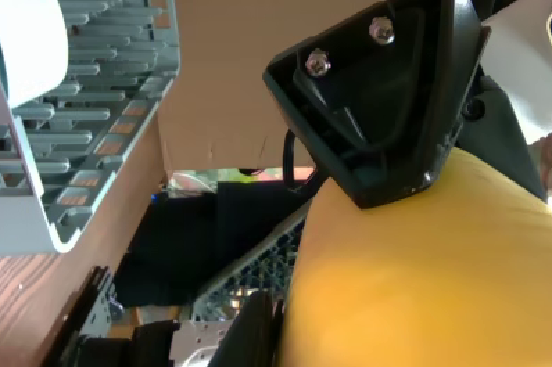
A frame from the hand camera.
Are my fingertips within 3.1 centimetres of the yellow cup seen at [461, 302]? no
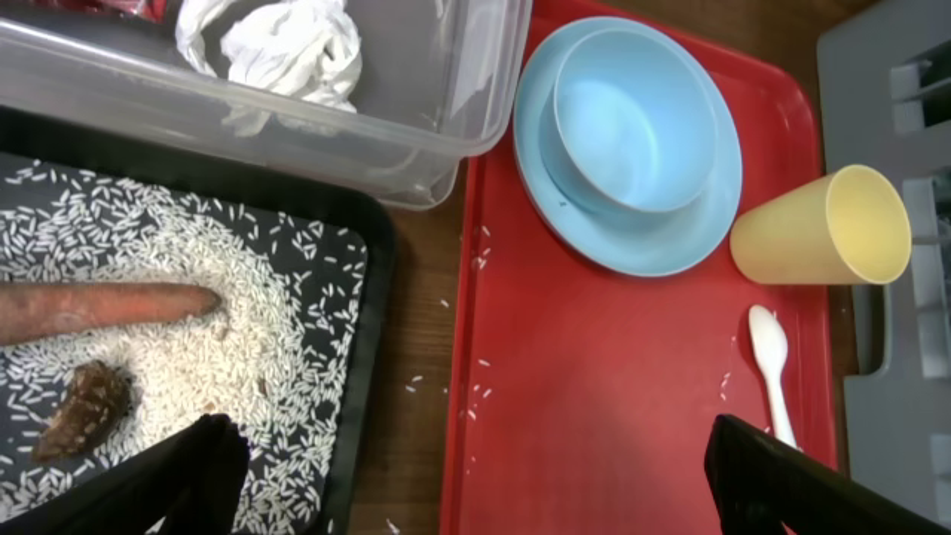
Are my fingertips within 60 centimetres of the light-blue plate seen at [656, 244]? yes
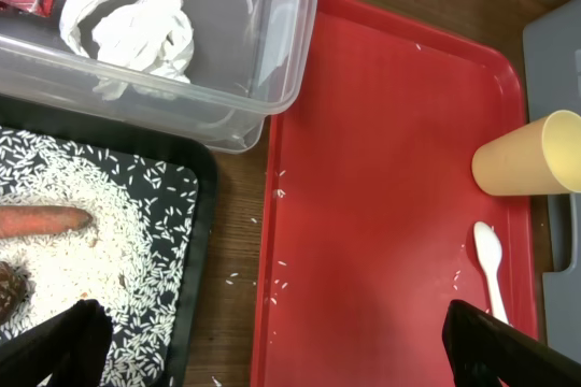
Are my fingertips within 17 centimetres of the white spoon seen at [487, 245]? no
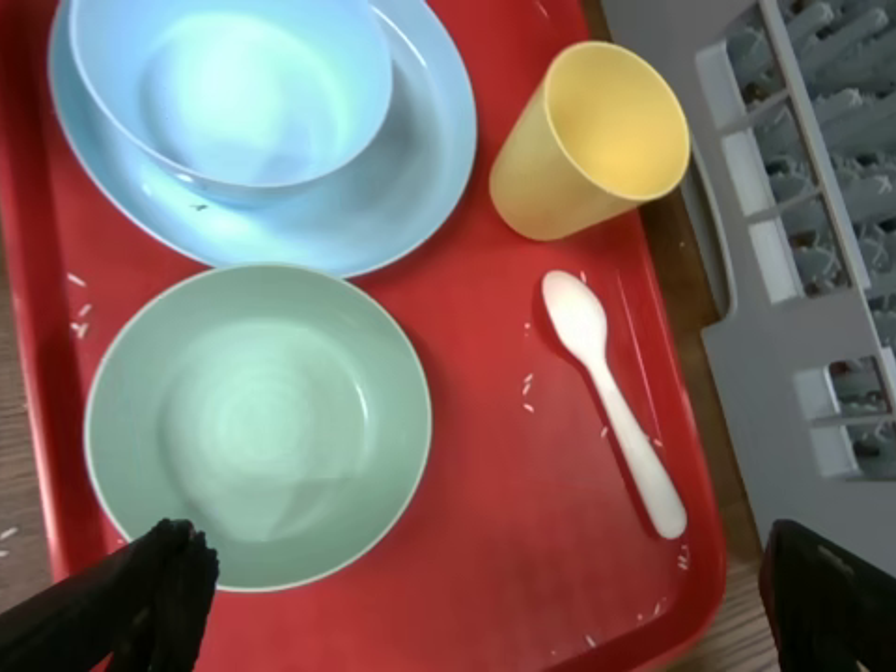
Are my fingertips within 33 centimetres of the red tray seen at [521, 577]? yes
